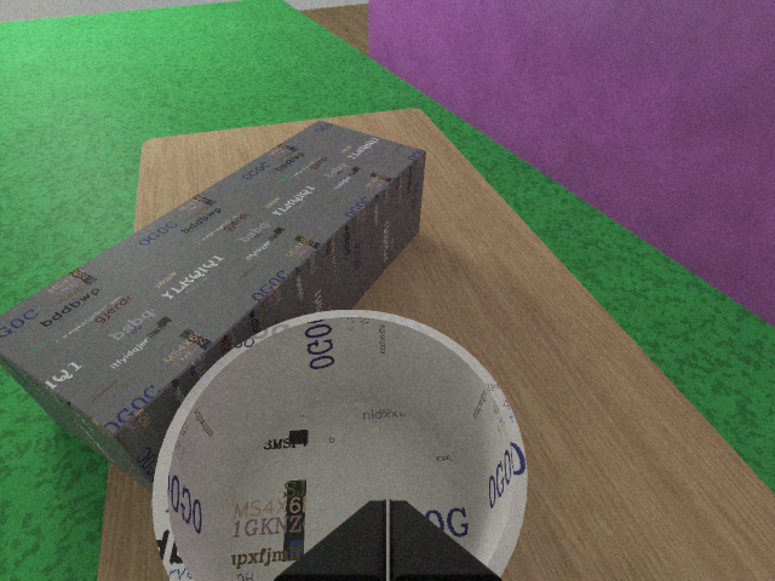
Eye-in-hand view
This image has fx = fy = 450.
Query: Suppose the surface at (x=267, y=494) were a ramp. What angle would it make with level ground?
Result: roughly 0°
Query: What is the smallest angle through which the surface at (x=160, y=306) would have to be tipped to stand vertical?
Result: roughly 90°
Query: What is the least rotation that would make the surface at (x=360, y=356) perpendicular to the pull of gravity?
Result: roughly 84°
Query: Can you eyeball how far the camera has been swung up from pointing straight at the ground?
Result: roughly 46°
